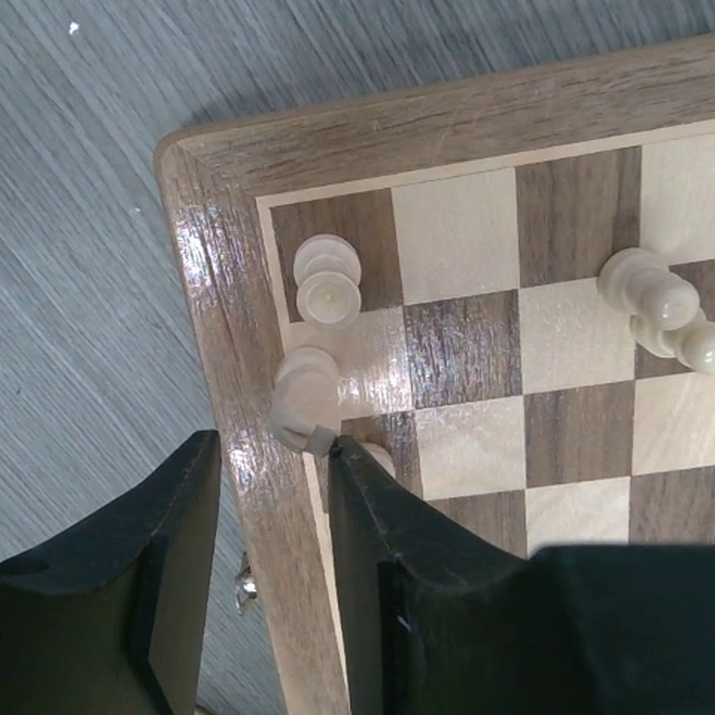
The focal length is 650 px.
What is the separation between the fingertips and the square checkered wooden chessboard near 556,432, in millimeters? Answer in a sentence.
The Euclidean distance from the gripper fingertips to the square checkered wooden chessboard near 556,432 is 86 mm.
